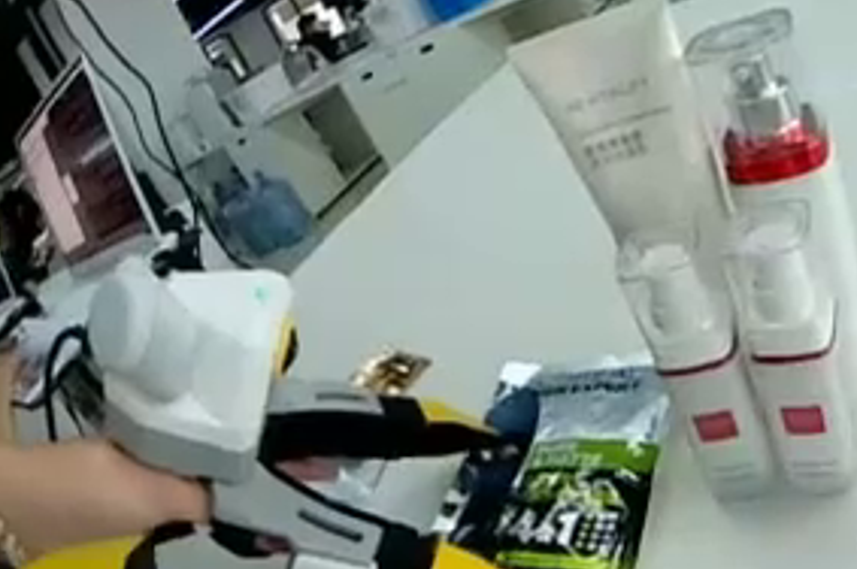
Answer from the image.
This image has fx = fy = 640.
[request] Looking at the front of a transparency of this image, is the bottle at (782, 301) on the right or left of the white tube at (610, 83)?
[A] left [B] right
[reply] [B]
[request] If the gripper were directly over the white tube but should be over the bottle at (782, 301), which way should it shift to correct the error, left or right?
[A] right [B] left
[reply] [A]
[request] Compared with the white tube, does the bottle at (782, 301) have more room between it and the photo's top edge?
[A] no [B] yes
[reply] [B]
